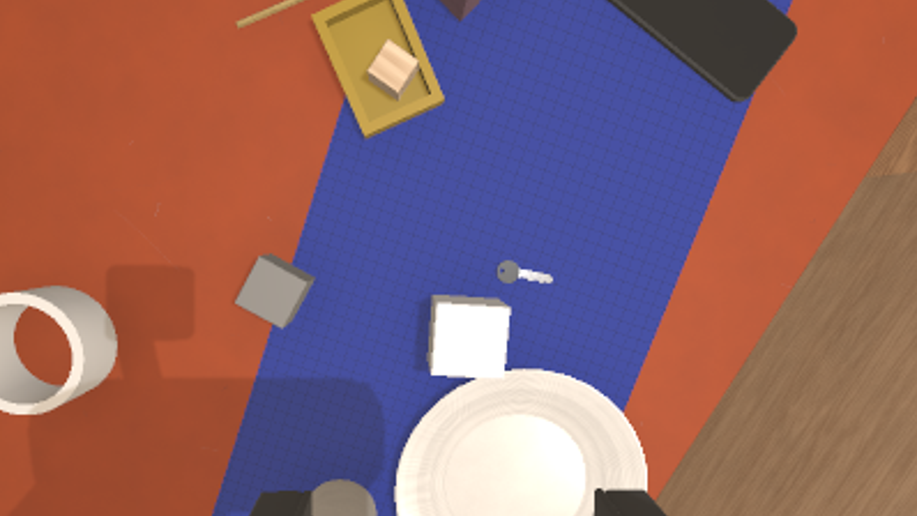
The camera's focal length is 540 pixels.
The axial distance from the jaws to the plate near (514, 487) is 32 centimetres.
Judging by the wrist camera, the tool tip reaches alignment with the tray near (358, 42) by moving up.
The tray lies to the gripper's left.
In the tool frame, the up-or-down offset from the tool line to the key is 2 centimetres up.
The in-plane displacement between the gripper axis and the block near (275, 289) amounts to 11 centimetres to the left and 1 centimetre up.
Centering the claw on the block near (392, 70) means moving it 2 centimetres to the left and 17 centimetres up.
The left/right gap between the gripper fingers and the plate measures 8 centimetres to the right.
From the fingertips, the distance to the block near (468, 337) comes to 27 centimetres.
